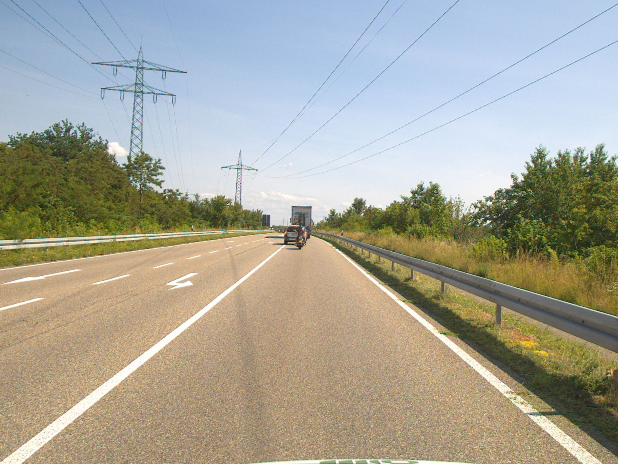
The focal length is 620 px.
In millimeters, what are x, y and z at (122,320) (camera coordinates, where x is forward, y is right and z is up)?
(10010, -2947, -1329)

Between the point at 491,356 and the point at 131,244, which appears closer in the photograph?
the point at 491,356

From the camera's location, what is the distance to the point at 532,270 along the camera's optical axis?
56.0 ft

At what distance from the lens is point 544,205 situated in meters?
40.8

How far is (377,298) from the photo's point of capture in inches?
530

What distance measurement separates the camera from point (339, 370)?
6673 mm

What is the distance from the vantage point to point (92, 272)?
753 inches

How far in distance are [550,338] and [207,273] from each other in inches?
499

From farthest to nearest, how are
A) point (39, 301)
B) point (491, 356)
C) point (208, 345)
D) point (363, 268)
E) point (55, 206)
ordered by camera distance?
point (55, 206) → point (363, 268) → point (39, 301) → point (208, 345) → point (491, 356)

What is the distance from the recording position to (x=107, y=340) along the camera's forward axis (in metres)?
8.29

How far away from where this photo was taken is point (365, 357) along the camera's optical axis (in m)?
7.30

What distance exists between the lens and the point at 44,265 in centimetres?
2121

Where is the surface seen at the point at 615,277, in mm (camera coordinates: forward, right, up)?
(14070, 7041, -996)

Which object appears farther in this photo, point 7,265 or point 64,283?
point 7,265

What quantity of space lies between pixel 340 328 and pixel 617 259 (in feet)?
29.2

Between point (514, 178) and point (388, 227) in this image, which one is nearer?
point (514, 178)

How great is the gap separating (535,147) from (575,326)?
127 feet

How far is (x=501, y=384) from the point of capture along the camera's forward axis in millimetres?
6115

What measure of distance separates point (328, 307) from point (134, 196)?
5631cm

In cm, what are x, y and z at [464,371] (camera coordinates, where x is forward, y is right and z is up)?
(680, 171, -146)

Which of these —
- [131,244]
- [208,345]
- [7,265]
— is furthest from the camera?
[131,244]

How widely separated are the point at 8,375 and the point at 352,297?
813cm

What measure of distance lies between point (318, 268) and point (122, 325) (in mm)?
13728
